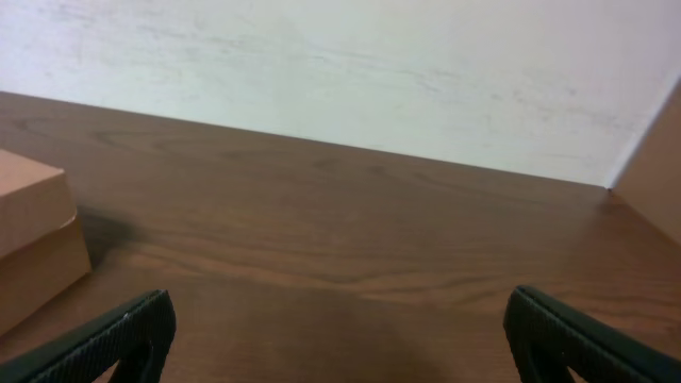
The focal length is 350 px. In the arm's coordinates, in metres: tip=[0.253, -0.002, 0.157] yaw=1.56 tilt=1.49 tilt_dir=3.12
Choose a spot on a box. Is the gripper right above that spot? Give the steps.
Box: at (44, 253)
Spot straight below the gripper: below the image
Error right in the image: about -0.199 m
Error up in the image: about 0.126 m
Image right, in the arm's axes = (cos(yaw), sin(yaw)) = (cos(1.56), sin(1.56)) = (0.011, 1.000)
Image up, in the arm's axes = (-sin(yaw), cos(yaw)) = (-1.000, 0.011)
Move = error right * image right + error up * image up = -0.199 * (0.011, 1.000) + 0.126 * (-1.000, 0.011) = (-0.128, -0.198) m
Goal = tip + move = (0.253, -0.002) + (-0.128, -0.198) = (0.125, -0.200) m
Distance to move = sqrt((-0.128)^2 + (-0.198)^2) = 0.236 m
Lined up (within 0.02 m)? 0.236 >= 0.02, so no
